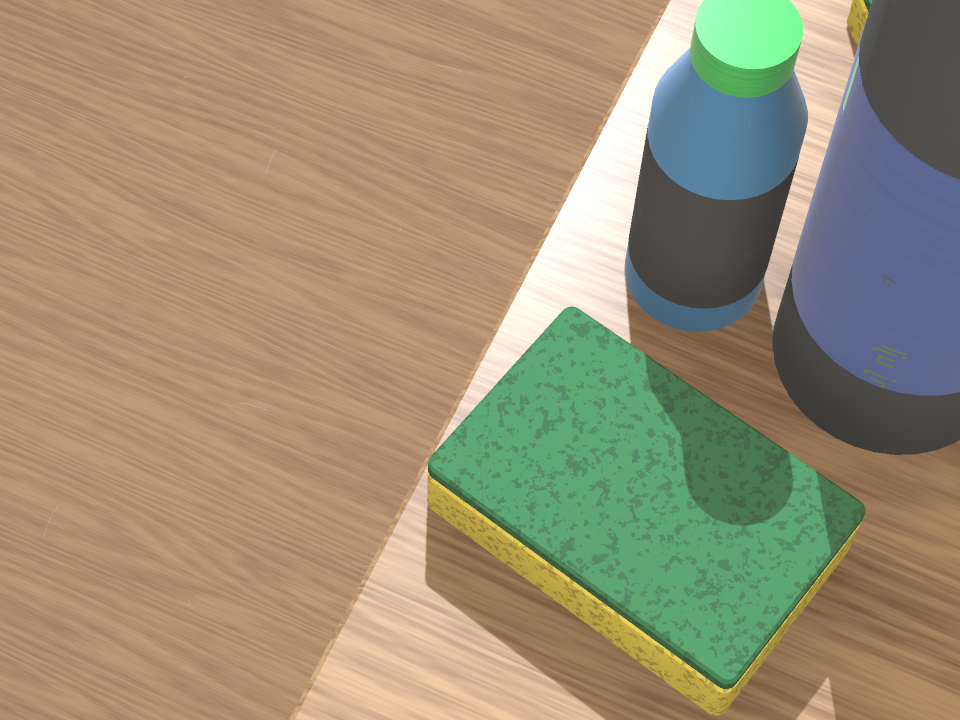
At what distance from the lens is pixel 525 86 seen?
1.862 m

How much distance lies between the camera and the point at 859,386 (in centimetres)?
63.3

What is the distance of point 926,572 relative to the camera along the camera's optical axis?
2.107 feet

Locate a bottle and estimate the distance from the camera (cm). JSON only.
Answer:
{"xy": [717, 166], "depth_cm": 60.1}

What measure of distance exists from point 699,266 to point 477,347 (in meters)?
1.087

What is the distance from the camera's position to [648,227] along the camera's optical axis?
2.123 ft

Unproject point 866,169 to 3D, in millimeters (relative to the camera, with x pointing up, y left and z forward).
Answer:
(51, -103, 557)

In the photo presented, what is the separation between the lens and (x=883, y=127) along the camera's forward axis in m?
0.539

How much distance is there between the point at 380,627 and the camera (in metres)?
0.628

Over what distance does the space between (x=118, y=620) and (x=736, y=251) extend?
1.055 metres

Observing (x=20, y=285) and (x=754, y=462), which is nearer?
(x=754, y=462)

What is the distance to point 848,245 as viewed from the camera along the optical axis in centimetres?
58.7

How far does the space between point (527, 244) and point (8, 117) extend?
0.470 meters

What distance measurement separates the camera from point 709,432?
630 mm

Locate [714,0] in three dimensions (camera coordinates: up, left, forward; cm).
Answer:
(10.0, -6.5, 58.2)

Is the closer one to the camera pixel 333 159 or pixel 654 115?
pixel 654 115

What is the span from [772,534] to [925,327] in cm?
7.6

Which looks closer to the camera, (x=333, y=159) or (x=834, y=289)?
(x=834, y=289)
